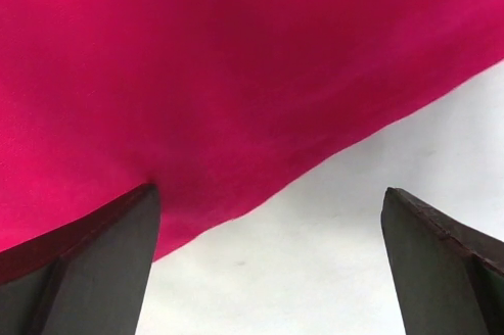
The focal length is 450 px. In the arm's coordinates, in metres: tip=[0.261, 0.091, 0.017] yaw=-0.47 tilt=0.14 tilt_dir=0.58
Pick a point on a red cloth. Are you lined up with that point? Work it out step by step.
Red cloth: pixel (110, 43)
Going straight down, the gripper lands at: (267, 180)
Error right in the picture ≈ -0.039 m
Error up in the picture ≈ 0.057 m
Picture right, in the arm's axes = (cos(yaw), sin(yaw)) = (cos(-0.47), sin(-0.47)) = (0.892, -0.453)
Picture up, in the arm's axes = (-sin(yaw), cos(yaw)) = (0.453, 0.892)
Move = error right × picture right + error up × picture up = -0.039 × (0.892, -0.453) + 0.057 × (0.453, 0.892) = (-0.009, 0.069) m
Target = tip + move = (0.261, 0.091) + (-0.009, 0.069) = (0.252, 0.160) m
Length of the move = √((-0.009)² + 0.069²) = 0.070 m
Lined up (within 0.02 m)? 0.070 ≥ 0.02, so no
